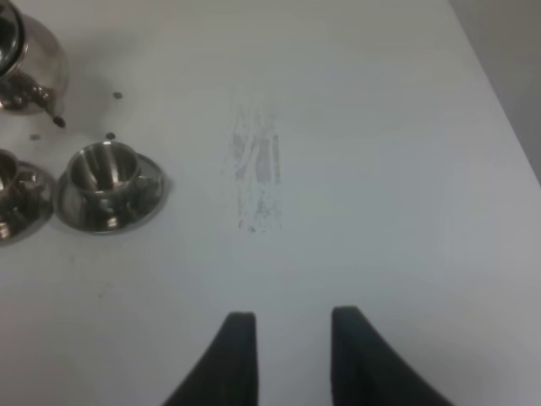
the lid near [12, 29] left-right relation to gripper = left
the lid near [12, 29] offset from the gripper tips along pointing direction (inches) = 11.3
